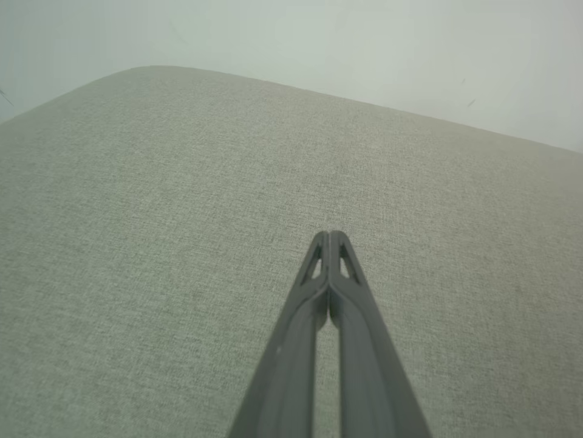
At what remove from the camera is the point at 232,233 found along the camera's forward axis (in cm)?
21.6

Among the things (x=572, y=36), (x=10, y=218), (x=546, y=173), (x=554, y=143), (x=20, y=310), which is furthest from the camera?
(x=554, y=143)

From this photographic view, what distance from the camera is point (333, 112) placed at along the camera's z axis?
38.4 cm

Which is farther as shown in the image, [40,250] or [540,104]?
[540,104]

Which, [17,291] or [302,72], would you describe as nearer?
[17,291]

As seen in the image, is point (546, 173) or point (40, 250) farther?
point (546, 173)

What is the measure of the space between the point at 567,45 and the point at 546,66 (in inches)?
1.76

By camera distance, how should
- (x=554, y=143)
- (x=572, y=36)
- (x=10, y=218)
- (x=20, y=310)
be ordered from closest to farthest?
(x=20, y=310), (x=10, y=218), (x=572, y=36), (x=554, y=143)

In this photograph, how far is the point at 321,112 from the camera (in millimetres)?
375

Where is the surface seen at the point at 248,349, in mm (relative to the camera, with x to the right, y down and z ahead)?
(-24, 73, 165)

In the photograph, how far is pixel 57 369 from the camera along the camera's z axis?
0.16 m

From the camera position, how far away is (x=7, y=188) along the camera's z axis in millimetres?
241

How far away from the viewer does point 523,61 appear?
50.6 cm

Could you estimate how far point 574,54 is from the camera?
1.568 feet

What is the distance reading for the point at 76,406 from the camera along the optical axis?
151mm

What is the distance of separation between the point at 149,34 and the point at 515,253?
2.382 feet

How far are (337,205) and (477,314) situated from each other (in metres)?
0.13

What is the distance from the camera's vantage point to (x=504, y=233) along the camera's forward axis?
230 mm

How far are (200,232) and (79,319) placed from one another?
0.08 m

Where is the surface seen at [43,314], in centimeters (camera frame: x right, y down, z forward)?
(-14.0, 5.4, 17.4)

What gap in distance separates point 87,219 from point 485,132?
48.7 cm

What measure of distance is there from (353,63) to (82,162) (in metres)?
0.50

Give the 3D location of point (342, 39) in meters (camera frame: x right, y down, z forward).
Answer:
(0.097, -0.339, 0.558)
